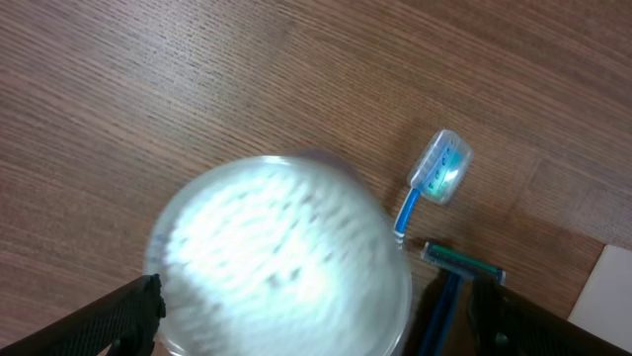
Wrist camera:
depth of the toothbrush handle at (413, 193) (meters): 0.179
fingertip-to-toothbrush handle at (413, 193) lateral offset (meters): 0.054 right
